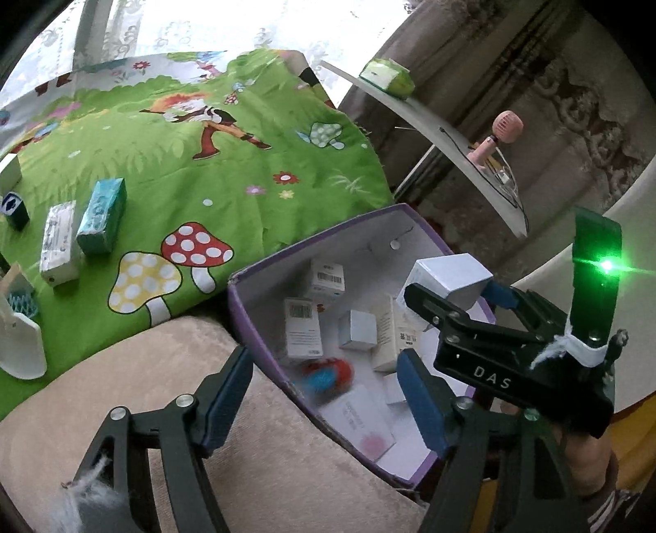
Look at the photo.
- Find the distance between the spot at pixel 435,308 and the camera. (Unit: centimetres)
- 14.8cm
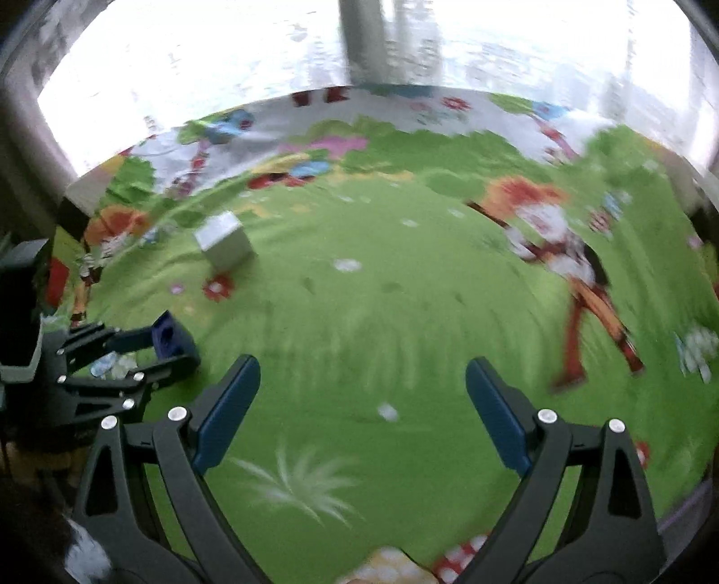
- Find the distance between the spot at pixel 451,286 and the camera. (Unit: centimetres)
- 21.0cm
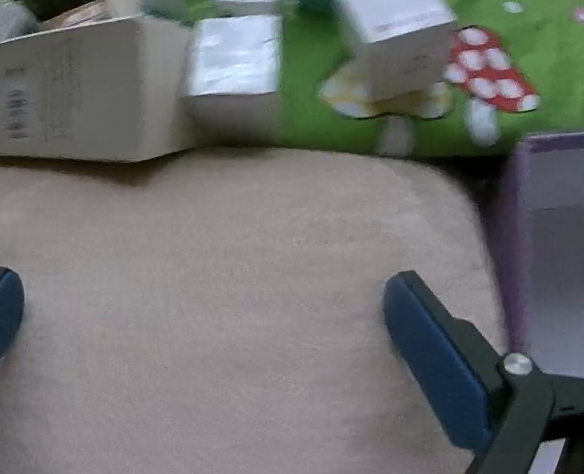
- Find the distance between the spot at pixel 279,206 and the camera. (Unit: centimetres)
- 14.5cm
